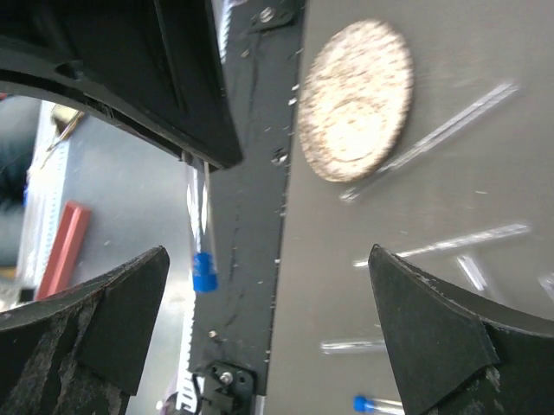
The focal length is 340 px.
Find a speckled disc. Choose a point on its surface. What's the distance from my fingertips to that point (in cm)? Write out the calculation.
Where the fingertips would meet: pixel (268, 256), depth ≈ 14.9 cm
Speckled disc: pixel (356, 100), depth ≈ 35.3 cm
Ahead = object depth - fingertip depth = 35.3 - 14.9 = 20.4 cm
Right of the fingertips ≈ 8.6 cm
Down from the fingertips ≈ -13.5 cm
Distance = √(ahead² + right² + down²) = √(20.4² + 8.6² + (-13.5)²) = 25.9 cm
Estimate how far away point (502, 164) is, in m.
0.286
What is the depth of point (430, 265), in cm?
30.7
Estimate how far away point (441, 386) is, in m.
0.087
